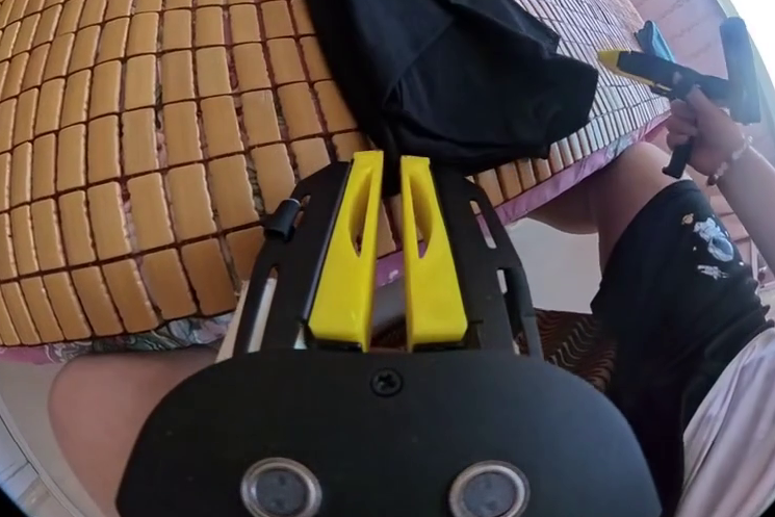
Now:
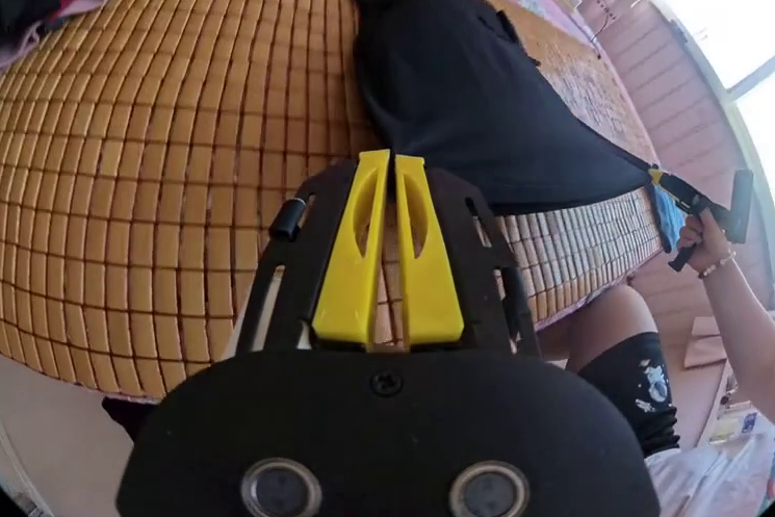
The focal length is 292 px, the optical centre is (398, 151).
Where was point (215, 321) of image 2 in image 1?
[102, 185]
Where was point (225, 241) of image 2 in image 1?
[117, 73]
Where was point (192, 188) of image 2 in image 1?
[86, 29]
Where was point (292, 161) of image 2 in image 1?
out of view
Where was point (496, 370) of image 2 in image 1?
on the gripper
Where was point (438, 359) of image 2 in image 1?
on the gripper
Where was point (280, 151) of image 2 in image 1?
out of view
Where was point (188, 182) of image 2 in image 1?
[83, 25]
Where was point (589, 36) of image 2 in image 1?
out of view
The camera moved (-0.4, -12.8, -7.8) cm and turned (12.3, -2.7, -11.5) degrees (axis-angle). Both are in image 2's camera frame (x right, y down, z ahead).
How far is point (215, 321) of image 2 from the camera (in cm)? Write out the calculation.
In image 1: (102, 185)
Lens distortion: too large to triangulate
Estimated depth ≈ 18.5 cm
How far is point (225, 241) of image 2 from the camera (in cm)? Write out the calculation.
In image 1: (117, 73)
Lens distortion: too large to triangulate
Estimated depth ≈ 21.8 cm
